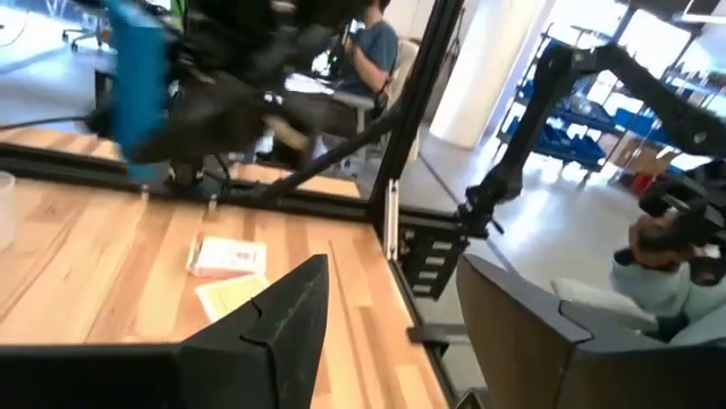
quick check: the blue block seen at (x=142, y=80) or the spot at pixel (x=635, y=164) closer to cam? The blue block seen at (x=142, y=80) is closer.
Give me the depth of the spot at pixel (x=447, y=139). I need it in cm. Looks like 472.6 cm.
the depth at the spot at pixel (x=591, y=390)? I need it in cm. The depth is 5.4 cm.
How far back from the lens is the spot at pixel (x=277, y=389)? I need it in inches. 2.4 in from the camera.
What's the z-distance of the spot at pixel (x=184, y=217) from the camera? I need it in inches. Somewhere near 23.8 in.
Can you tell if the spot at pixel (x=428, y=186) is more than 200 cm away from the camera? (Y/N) Y
